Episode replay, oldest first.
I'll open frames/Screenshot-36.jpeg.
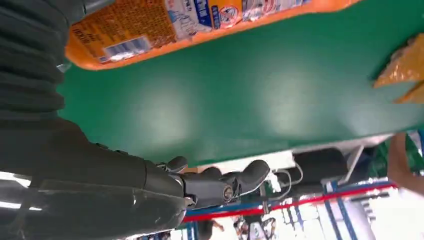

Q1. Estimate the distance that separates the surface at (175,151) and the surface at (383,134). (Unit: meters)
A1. 0.65 m

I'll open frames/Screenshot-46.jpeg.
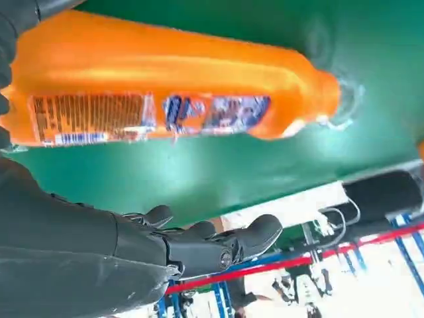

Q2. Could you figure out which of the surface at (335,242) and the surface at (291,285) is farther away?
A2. The surface at (291,285) is further.

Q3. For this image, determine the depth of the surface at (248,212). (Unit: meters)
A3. Somewhere near 0.77 m.

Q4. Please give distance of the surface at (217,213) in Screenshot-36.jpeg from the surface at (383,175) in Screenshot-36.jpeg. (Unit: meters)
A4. My estimate is 1.78 m.

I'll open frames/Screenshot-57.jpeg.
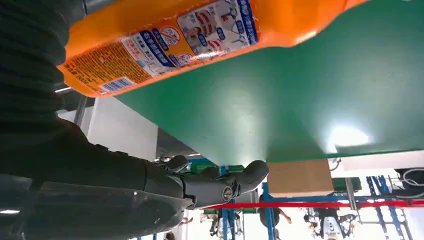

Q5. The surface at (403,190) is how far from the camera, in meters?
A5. Around 0.80 m.

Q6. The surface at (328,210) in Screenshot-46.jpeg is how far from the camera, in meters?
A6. The surface at (328,210) in Screenshot-46.jpeg sits about 0.77 m away.

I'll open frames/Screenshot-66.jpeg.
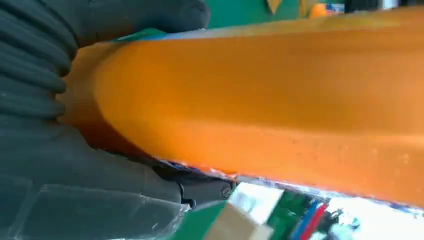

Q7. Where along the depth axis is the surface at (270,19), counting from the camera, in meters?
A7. Roughly 0.42 m.

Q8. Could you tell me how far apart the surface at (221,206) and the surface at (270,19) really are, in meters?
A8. About 0.47 m, straight-line.

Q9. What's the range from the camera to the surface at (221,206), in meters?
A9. I'd estimate 0.59 m.

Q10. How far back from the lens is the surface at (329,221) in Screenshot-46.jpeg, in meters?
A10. Looks like 0.79 m.

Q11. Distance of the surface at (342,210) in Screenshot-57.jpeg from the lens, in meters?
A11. Maybe 3.59 m.

